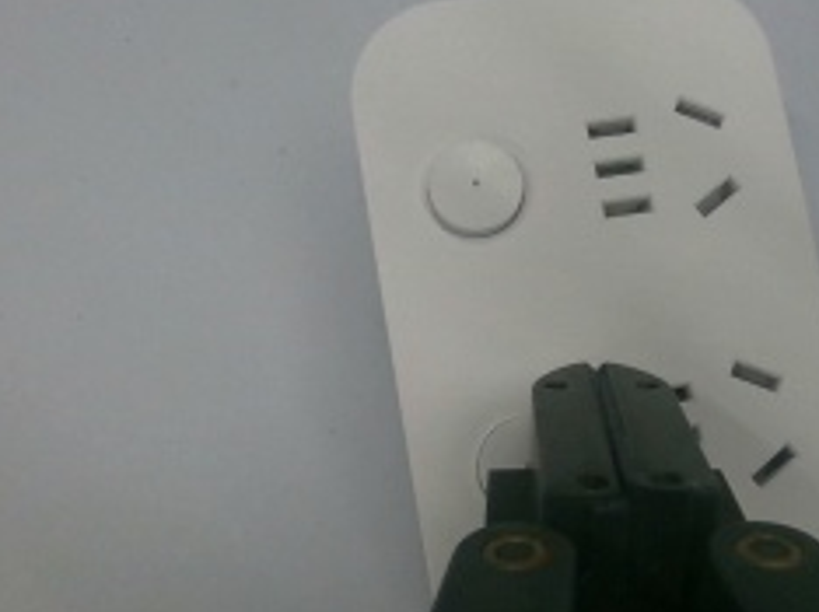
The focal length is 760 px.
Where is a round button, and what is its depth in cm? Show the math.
Position in the image: (474, 187)
Edges: (428, 188), (523, 188)
Apparent size = 523 - 428 = 95 px
True size ≈ 1.4 cm
Depth = focal length × true size / apparent size = 760 × 1.4 / 95 = 11.2 cm
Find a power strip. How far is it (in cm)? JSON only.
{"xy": [558, 260], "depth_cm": 11.2}
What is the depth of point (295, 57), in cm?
14.6
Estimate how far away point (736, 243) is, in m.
0.115
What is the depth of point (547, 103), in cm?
11.4
